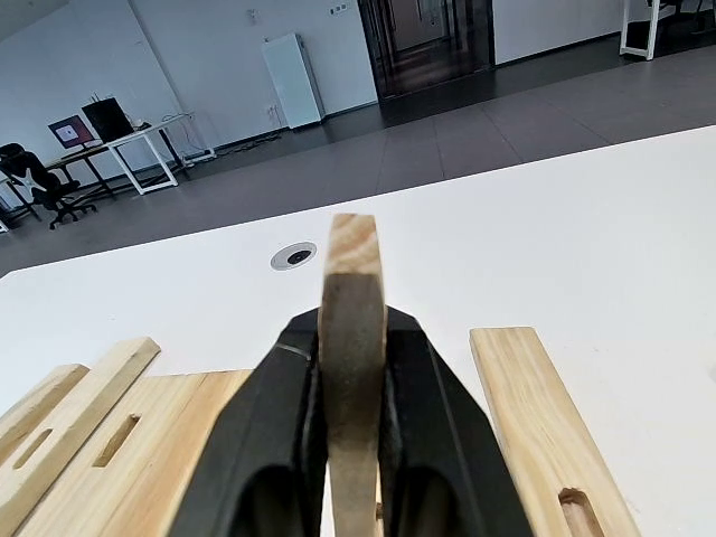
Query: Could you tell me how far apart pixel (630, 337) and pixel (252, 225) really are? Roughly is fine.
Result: I get 47 cm.
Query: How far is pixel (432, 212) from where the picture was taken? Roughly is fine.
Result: Looks like 39 cm.
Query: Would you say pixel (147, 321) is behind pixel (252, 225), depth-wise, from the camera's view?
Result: no
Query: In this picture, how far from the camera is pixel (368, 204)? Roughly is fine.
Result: It's 46 cm away.
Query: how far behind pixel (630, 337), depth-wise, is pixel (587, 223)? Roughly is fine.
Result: Pixel (587, 223) is 10 cm farther back.
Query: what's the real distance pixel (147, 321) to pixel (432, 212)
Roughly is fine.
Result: They're about 34 cm apart.
